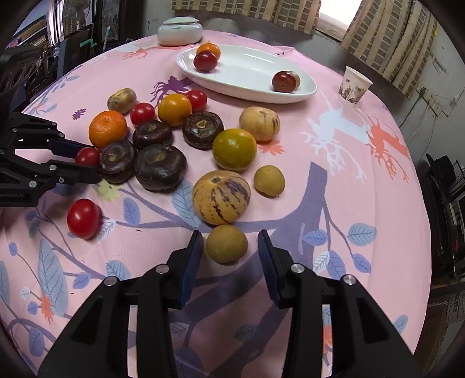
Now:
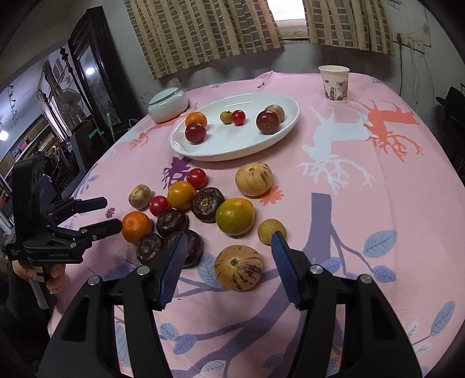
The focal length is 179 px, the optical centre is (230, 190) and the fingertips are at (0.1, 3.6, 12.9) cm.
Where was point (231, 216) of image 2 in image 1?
[234, 146]
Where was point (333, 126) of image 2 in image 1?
[339, 118]
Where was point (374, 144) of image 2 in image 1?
[371, 151]
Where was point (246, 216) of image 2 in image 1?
[250, 152]
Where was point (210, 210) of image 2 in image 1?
[205, 134]
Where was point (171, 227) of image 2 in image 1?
[153, 138]
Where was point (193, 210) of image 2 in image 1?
[184, 129]
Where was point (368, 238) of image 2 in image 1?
[353, 225]
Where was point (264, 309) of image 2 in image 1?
[244, 265]
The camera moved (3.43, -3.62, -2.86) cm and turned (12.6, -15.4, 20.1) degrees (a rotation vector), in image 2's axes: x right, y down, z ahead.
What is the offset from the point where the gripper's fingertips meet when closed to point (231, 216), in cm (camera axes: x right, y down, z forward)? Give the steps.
In image 1: (234, 146)
Lens distortion: small
Corrected for the turn = (234, 146) rotated by (-12.6, 15.4, -20.1) degrees = (273, 178)
Disparity in x = 273 − 231 = 42 px
Pixels from centre = 273 − 230 = 43 px
Depth = (focal length × move right − pixels from centre × move ahead) / disparity = (179 × 3.43 − 43 × (-2.86)) / 42 = (613.97 − (-122.98)) / 42 = 736.95 / 42 = 17.5 cm
Right of the camera = (x − centre x) × depth / focal length = (231 − 230) × 17.5 / 179 = 0.1 cm
Down from the camera = (y − centre y) × depth / focal length = (216 − 190) × 17.5 / 179 = 2.5 cm
From the fingertips = (right, down, depth) − fingertips = (0.1, 2.5, 17.5) − (0.1, 3.6, 12.9) = (0.0, -1.1, 4.6) cm
Would closing now pinch that exact spot? no
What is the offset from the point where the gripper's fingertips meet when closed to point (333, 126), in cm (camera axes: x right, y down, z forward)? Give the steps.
In image 1: (339, 118)
Lens distortion: large, but it mostly cancels out here
Corrected for the turn = (339, 118) rotated by (-12.6, 15.4, -20.1) degrees = (372, 106)
Disparity in x = 372 − 333 = 39 px
Pixels from centre = 372 − 230 = 142 px
Depth = (focal length × move right − pixels from centre × move ahead) / disparity = (179 × 3.43 − 142 × (-2.86)) / 39 = (613.97 − (-406.12)) / 39 = 1020.09 / 39 = 26.2 cm
Right of the camera ≈ 18.0 cm
Down from the camera ≈ -11.1 cm
From the fingertips = (right, down, depth) − fingertips = (18.0, -11.1, 26.2) − (0.1, 3.6, 12.9) = (17.9, -14.7, 13.3) cm
Would closing now pinch that exact spot? no
